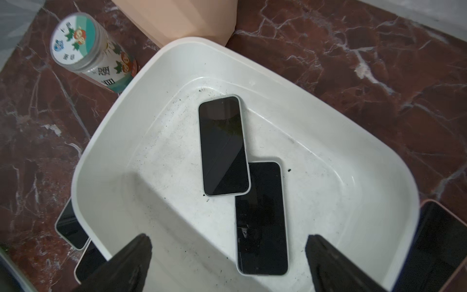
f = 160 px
Input: Before the grasp: does the phone at (226, 171) fit within a 1.3 inches grip aperture?
Output: No.
Input: Next: overall length of the phone at (226, 171). (in inches) Reply in plain English.
Output: Roughly 5.6 inches at its longest.
Input: depth of the phone at (226, 171)
(in inches) Reply in plain English.
Output: Its depth is about 9.9 inches.
